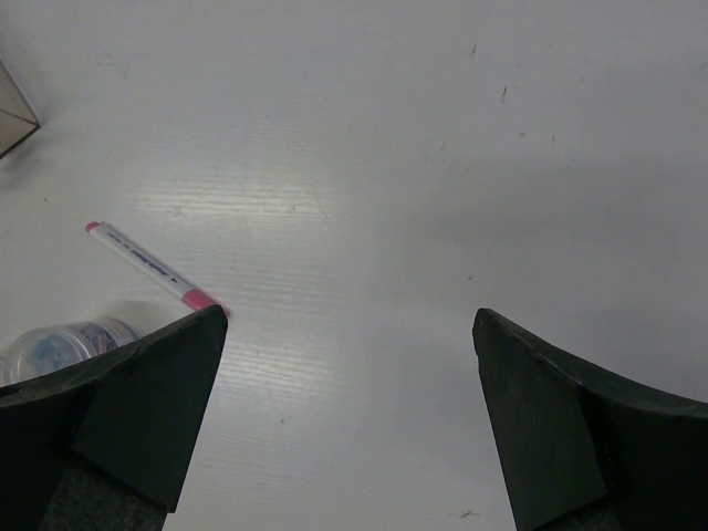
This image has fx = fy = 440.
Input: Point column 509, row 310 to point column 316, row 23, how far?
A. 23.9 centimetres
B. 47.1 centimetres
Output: A.
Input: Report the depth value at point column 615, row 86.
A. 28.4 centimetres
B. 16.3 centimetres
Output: A.
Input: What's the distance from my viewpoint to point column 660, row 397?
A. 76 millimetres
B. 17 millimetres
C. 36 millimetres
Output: A.
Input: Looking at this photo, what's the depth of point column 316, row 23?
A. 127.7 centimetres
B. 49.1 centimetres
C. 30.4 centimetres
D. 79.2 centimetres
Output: C.
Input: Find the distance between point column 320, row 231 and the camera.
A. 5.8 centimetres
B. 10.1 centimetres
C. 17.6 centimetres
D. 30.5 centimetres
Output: D.
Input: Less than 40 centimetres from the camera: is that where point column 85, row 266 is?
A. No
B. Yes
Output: B.
